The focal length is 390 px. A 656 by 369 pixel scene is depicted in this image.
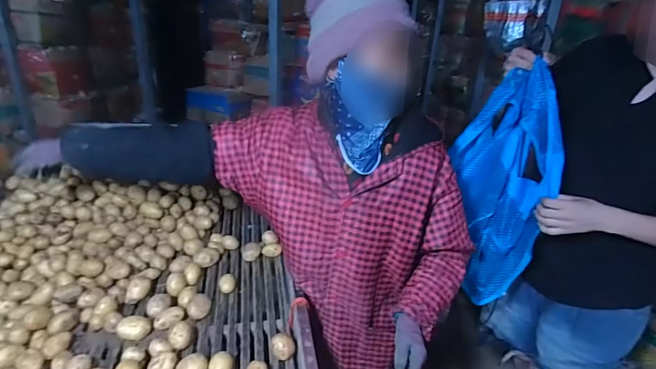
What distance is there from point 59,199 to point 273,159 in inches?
28.03

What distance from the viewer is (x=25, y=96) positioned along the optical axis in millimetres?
2188

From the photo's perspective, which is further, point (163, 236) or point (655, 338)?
point (655, 338)

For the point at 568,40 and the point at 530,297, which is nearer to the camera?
the point at 530,297

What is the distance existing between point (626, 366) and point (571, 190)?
465 mm

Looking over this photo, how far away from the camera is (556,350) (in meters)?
1.05

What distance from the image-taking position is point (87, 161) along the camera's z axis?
0.80m

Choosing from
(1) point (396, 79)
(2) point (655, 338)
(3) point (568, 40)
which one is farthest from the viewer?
(3) point (568, 40)

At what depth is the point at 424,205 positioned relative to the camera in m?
0.80

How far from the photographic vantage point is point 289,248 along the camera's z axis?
840mm

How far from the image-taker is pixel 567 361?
3.345 feet

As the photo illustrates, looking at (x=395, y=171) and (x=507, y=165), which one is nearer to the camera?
(x=395, y=171)

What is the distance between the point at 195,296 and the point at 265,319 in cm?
17.4

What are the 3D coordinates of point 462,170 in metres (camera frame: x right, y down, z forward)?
(0.350, -0.036, 1.004)

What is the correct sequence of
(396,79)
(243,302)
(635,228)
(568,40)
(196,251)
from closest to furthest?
(396,79), (635,228), (243,302), (196,251), (568,40)

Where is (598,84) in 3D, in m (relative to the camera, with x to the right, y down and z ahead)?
(0.681, -0.252, 0.971)

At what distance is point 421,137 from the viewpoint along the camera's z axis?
79.0 cm

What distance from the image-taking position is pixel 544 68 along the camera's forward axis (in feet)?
2.86

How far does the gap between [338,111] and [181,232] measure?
65.7 centimetres

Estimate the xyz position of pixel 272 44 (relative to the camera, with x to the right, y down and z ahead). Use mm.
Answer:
(-262, -658, 1816)

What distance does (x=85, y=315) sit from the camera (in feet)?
2.84

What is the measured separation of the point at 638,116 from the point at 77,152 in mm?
1216

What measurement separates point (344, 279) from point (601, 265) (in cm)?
61.1
